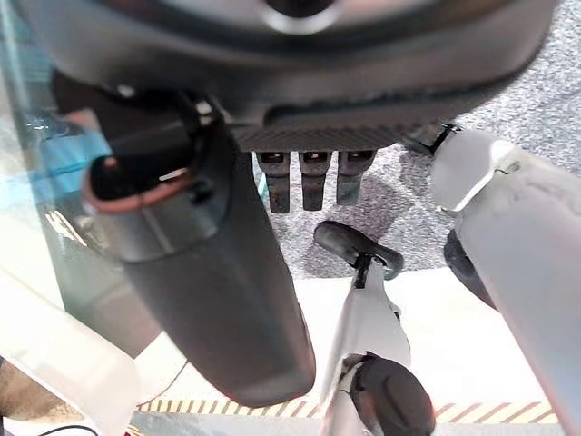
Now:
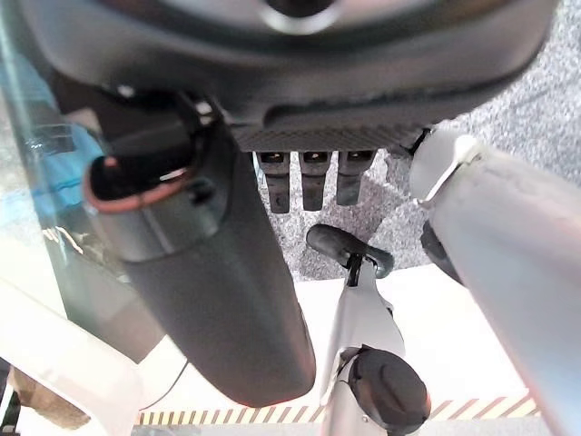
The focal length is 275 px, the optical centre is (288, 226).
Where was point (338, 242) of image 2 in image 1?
[347, 239]
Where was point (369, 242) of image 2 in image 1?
[380, 242]
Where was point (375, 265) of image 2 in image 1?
[384, 266]
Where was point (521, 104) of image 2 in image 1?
[551, 105]
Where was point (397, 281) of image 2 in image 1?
[405, 283]
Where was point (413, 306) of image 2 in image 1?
[421, 309]
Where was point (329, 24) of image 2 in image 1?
on the gripper
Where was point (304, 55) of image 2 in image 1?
on the gripper
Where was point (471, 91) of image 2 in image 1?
on the gripper
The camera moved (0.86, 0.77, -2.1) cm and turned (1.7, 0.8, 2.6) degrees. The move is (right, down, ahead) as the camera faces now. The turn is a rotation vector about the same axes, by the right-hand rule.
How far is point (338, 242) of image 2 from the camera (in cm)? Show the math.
In image 1: (347, 239)
Lens distortion: small
Without the rotation = (347, 239) rotated by (-1.7, -0.8, -2.6) degrees = (344, 245)
Shift in x = 344 - 338 = 6 px, too small to triangulate
Depth by eye ≈ 64.7 cm
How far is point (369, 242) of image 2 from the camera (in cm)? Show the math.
In image 1: (380, 242)
Lens distortion: small
Without the rotation = (380, 242) rotated by (-1.7, -0.8, -2.6) degrees = (377, 246)
Shift in x = 377 - 369 = 8 px, too small to triangulate
Depth by eye ≈ 65.2 cm
